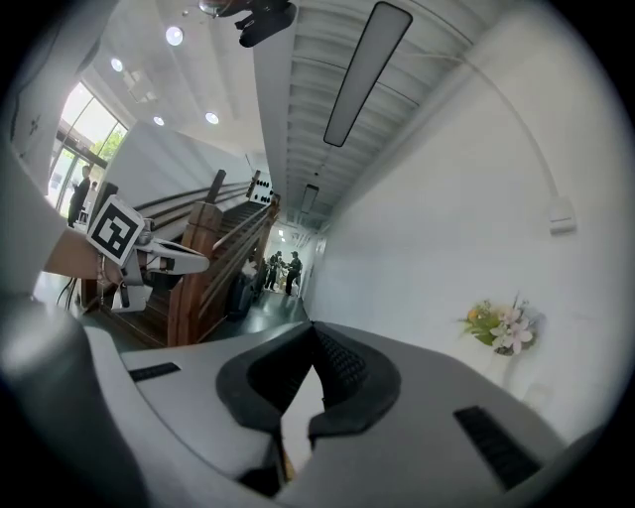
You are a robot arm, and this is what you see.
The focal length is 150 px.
Can you tell if the point at (396,311) is more than 0.3 m away from the camera? Write 1 for yes and 0 for no.
1
Can you tell if the point at (381,156) is more than 3.5 m away from the camera? Write 1 for yes and 0 for no.
0
Can you tell if the point at (184,319) is more than 2 m away from the camera? Write 1 for yes and 0 for no.
0
Can you tell if the point at (375,234) is more than 2 m away from the camera? Write 1 for yes and 0 for no.
0
